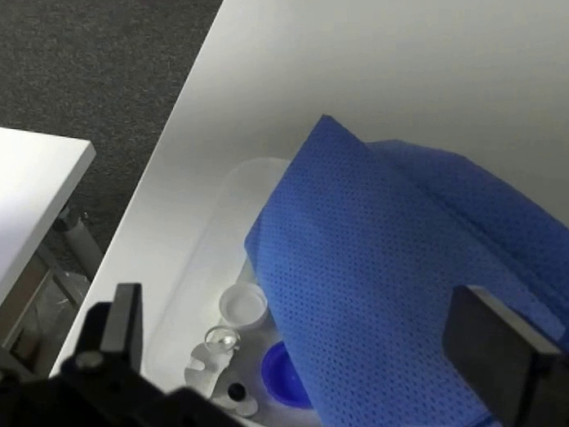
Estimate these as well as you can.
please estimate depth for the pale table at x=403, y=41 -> 0.542 m
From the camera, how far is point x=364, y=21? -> 0.567 m
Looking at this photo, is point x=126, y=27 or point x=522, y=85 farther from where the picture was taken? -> point x=126, y=27
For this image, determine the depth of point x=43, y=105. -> 2.026 m
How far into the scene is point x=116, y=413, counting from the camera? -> 0.095 m
